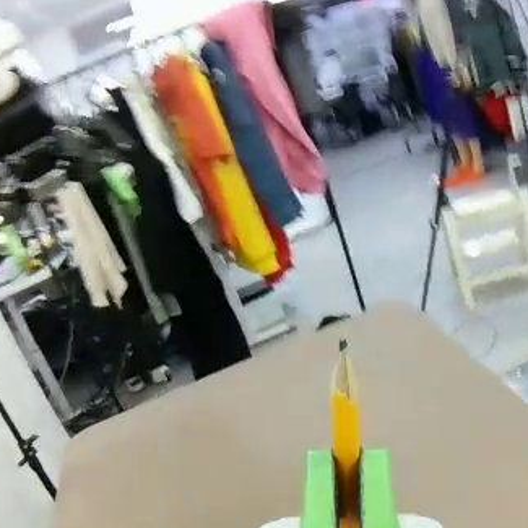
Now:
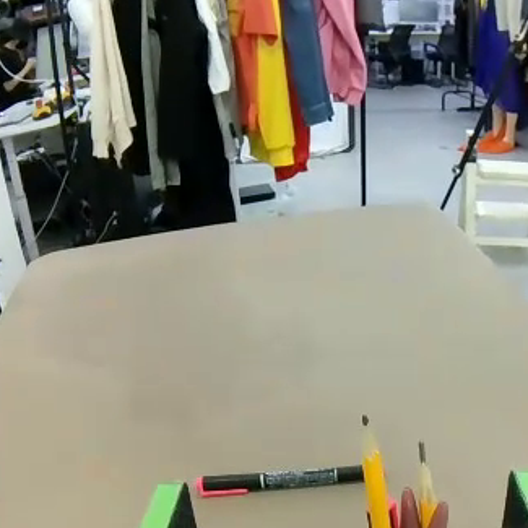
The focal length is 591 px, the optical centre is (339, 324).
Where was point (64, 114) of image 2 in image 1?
[54, 264]
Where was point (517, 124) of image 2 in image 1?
[482, 147]
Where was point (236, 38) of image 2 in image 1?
[193, 164]
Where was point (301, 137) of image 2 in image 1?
[280, 241]
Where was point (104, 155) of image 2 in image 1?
[104, 303]
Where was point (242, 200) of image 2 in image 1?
[244, 301]
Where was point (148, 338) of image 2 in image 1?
[188, 496]
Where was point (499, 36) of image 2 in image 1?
[439, 70]
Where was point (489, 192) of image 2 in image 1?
[471, 231]
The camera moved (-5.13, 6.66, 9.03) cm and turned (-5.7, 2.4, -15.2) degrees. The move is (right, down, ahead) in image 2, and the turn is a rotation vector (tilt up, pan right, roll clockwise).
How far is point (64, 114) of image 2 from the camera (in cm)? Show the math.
Same point in image 1: (54, 264)
Lens distortion: too large to triangulate
Estimated depth ≈ 240.9 cm
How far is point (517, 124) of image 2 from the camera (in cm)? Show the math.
Same point in image 1: (482, 147)
Lens distortion: too large to triangulate
Estimated depth ≈ 413.1 cm
